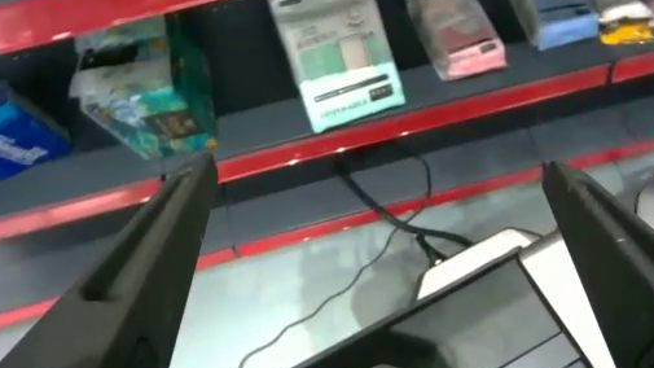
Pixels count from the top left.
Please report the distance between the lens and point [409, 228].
Around 44.4 inches.
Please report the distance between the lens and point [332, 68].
Around 28.6 inches.
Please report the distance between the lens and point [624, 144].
Around 43.7 inches.
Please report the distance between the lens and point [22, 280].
Around 41.2 inches.
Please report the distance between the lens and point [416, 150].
Around 44.3 inches.
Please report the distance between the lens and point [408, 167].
Around 43.9 inches.
